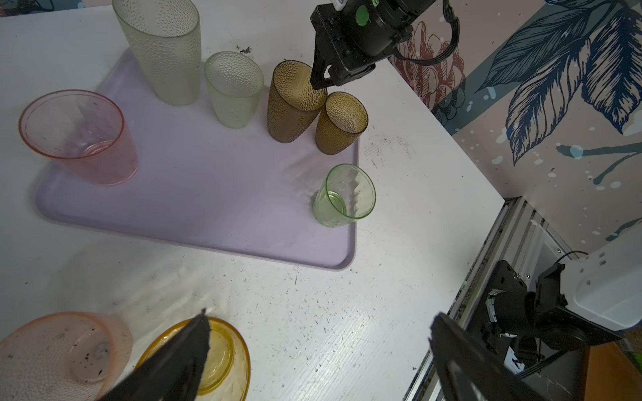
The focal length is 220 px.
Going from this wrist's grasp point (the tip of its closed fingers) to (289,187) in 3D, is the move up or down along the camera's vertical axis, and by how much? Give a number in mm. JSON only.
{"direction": "up", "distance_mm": 62}

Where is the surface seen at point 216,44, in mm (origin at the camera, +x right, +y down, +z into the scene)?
(-185, -251, 402)

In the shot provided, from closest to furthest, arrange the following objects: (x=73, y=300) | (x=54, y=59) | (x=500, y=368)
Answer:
1. (x=500, y=368)
2. (x=73, y=300)
3. (x=54, y=59)

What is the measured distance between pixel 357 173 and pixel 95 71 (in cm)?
39.0

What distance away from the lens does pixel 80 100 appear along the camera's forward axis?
0.229 meters

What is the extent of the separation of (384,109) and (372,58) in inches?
10.64

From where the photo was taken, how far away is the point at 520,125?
1.636 ft

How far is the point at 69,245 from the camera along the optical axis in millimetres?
241

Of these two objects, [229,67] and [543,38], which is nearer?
[229,67]

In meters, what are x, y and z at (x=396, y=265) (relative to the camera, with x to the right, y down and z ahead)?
(0.126, 0.109, 0.374)

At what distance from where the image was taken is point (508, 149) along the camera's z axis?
540mm

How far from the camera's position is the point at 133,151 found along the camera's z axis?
261 millimetres

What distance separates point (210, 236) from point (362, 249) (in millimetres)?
224

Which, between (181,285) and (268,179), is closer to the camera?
(181,285)

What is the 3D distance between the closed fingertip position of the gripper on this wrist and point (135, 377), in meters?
0.060

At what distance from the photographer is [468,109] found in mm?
560

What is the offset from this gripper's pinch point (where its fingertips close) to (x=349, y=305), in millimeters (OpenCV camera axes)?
(43, 97, 229)

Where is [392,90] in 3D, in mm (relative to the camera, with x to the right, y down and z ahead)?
(172, -234, 537)

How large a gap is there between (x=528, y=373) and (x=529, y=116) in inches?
18.03

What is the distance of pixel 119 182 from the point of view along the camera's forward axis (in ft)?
0.890

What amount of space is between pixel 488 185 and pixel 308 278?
492 mm

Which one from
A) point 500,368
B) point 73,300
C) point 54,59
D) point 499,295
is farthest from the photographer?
point 499,295

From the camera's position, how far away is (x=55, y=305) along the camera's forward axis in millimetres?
223

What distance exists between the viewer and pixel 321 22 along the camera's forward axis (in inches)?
8.82

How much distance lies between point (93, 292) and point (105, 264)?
2.7cm

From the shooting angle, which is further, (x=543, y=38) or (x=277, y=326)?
(x=543, y=38)

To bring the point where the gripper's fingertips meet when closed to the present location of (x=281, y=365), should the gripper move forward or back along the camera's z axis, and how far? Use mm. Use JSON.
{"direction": "forward", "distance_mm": 176}
